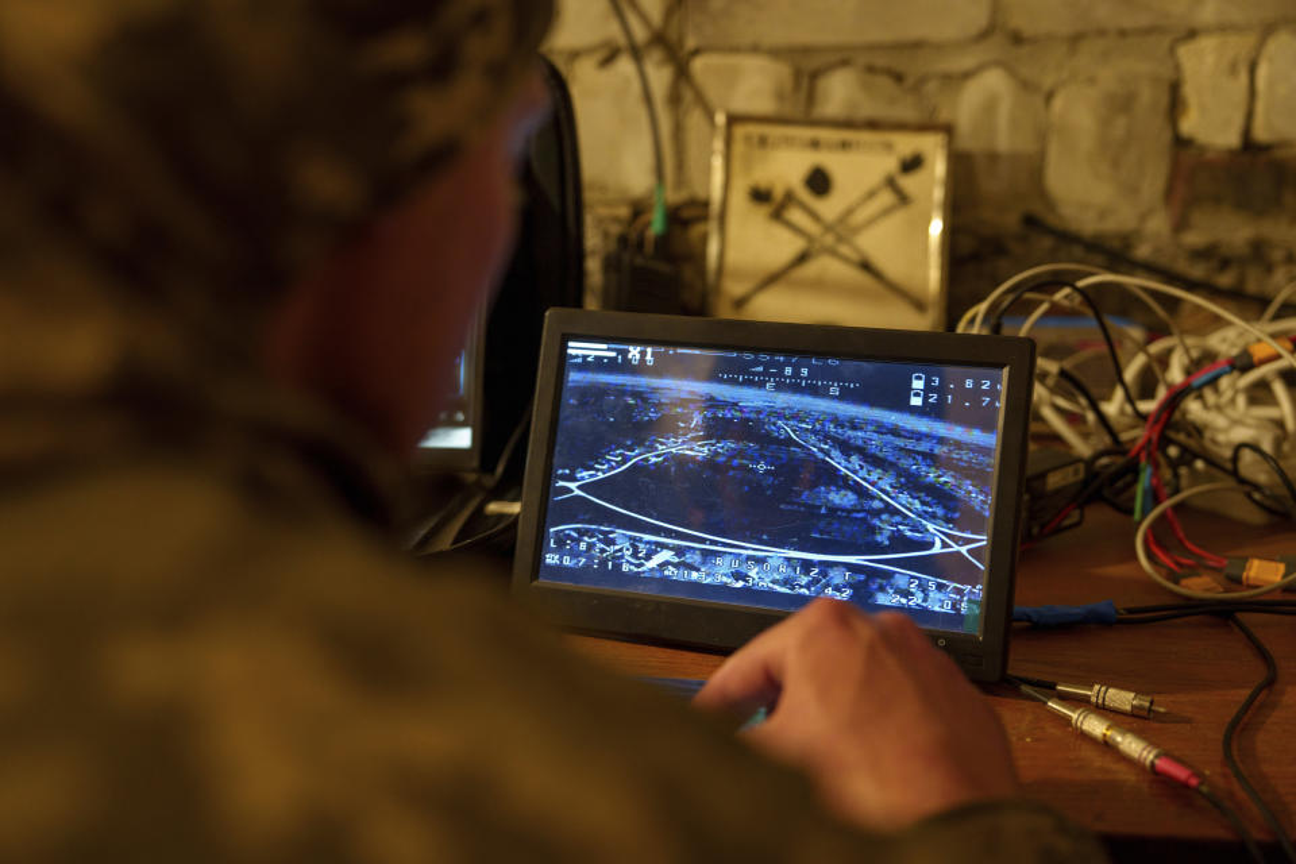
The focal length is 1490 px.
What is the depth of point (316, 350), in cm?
44.6
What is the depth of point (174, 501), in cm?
41.0
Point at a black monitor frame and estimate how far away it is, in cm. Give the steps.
Pixel: (793, 342)
Endpoints: (525, 496), (1023, 459)
Size in pixels = sqrt((1023 - 525)^2 + (496 - 459)^2) = 499 px
Real size: about 24.5 cm
Distance = focal length * real size / size in pixels = 1490 * 24.5 / 499 = 73.2 cm
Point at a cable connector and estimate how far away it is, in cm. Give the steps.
Pixel: (1111, 698)
Endpoints: (1055, 687), (1164, 709)
Size in pixels = sqrt((1164 - 1055)^2 + (709 - 687)^2) = 111 px
Real size: about 5.1 cm
Distance = focal length * real size / size in pixels = 1490 * 5.1 / 111 = 68.5 cm
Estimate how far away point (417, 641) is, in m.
0.411
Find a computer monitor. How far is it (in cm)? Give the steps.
Pixel: (774, 477)
Endpoints: (531, 473), (1021, 481)
Size in pixels = sqrt((1021 - 531)^2 + (481 - 473)^2) = 490 px
Real size: about 24.1 cm
Distance = focal length * real size / size in pixels = 1490 * 24.1 / 490 = 73.3 cm
